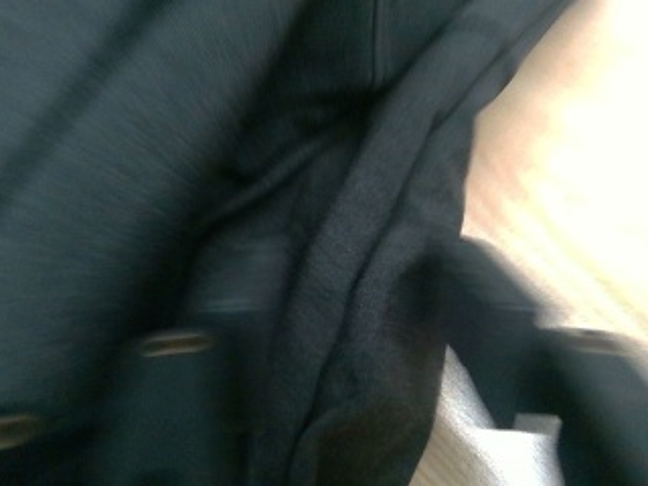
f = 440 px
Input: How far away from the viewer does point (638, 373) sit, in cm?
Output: 6.3
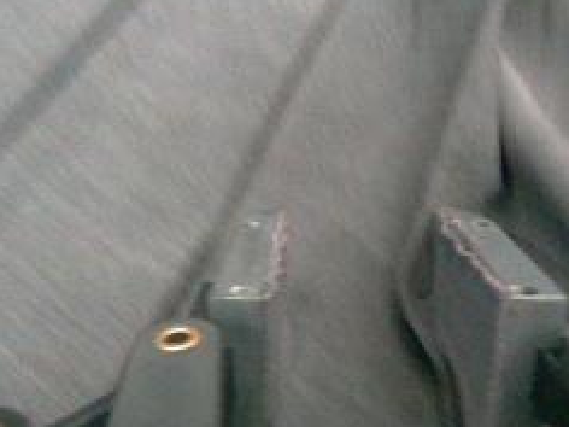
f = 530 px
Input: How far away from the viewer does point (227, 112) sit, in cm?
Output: 13.9
